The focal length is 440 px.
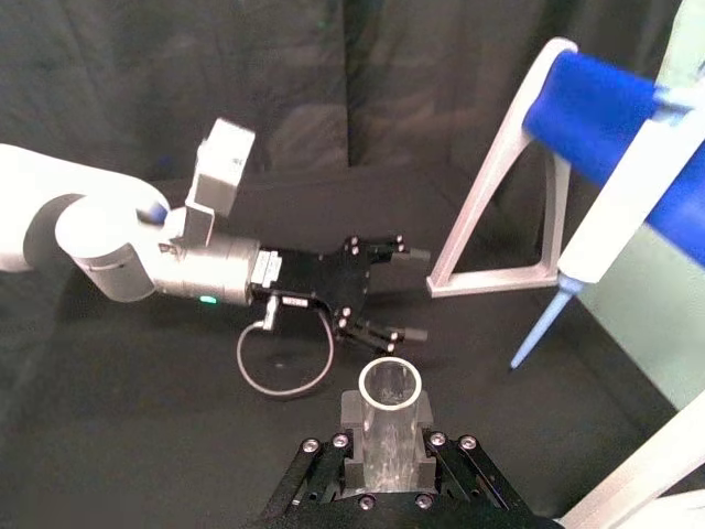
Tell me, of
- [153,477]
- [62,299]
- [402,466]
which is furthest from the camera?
[62,299]

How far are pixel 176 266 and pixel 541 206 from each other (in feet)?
2.254

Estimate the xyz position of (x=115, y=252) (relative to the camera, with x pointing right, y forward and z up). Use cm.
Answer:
(-18.0, 32.8, 0.9)

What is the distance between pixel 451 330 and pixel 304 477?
1.216 ft

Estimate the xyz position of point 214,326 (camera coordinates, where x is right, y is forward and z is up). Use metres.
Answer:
(-0.148, 0.466, -0.066)

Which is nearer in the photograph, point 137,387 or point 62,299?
point 137,387

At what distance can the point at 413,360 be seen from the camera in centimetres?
44.1

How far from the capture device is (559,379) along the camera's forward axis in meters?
0.427

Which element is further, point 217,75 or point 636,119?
point 217,75

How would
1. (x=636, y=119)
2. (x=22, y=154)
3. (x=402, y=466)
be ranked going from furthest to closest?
(x=22, y=154)
(x=636, y=119)
(x=402, y=466)

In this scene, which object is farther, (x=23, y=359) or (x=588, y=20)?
(x=588, y=20)

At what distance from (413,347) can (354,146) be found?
42.6cm

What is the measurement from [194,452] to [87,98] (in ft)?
1.823

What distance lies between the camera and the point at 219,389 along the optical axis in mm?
405

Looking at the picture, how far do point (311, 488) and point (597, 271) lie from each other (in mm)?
242

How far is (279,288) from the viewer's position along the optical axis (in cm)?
35.1

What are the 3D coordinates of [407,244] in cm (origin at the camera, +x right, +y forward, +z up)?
(7.6, 59.7, 2.9)

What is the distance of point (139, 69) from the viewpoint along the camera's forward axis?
0.623 meters

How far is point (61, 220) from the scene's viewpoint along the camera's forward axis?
328 mm

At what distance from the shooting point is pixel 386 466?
0.473ft

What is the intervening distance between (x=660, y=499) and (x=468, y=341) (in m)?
0.200

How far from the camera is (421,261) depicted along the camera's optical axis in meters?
0.387

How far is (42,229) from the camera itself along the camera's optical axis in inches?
13.97
